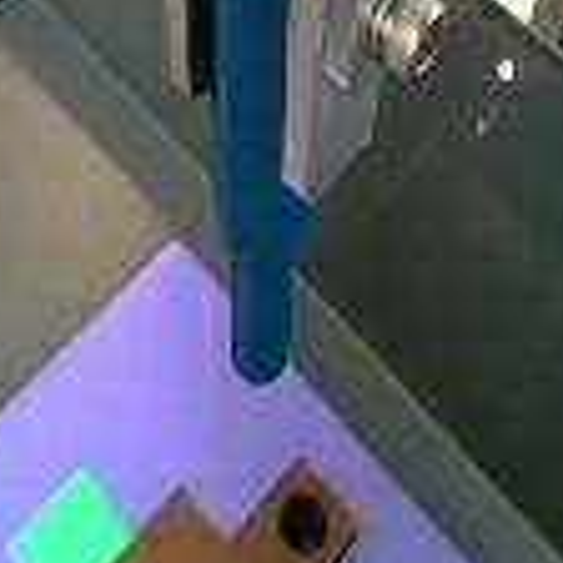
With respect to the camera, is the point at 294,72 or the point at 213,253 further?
the point at 213,253

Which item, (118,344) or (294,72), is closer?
(294,72)

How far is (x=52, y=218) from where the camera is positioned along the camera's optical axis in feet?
1.45

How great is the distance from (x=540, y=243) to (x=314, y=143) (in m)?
0.22

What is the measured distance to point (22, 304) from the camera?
1.357ft

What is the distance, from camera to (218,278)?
43.1 cm

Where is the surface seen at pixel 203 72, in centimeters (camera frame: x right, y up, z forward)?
(-1.6, 3.1, 15.6)

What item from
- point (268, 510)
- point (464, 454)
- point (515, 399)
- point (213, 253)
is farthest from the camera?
point (213, 253)

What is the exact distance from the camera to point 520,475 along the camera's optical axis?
1.222 ft

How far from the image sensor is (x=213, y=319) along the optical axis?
0.35m

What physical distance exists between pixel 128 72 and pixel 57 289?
121 millimetres

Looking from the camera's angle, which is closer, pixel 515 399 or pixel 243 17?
pixel 243 17

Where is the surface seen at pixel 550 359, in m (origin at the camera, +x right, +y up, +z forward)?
(0.115, -0.025, 0.346)

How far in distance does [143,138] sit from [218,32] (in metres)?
0.34

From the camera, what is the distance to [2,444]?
12.50 inches

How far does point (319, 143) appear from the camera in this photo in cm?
13.7

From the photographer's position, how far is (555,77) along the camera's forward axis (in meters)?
0.31

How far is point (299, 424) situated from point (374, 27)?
22.9 cm

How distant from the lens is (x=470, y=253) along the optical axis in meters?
0.36

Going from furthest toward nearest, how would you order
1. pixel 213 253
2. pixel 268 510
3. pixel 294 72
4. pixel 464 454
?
1. pixel 213 253
2. pixel 464 454
3. pixel 268 510
4. pixel 294 72

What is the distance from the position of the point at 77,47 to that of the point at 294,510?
29.8 cm

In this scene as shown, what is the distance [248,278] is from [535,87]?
0.18m

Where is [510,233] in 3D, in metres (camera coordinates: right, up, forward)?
(0.097, 0.016, 0.341)
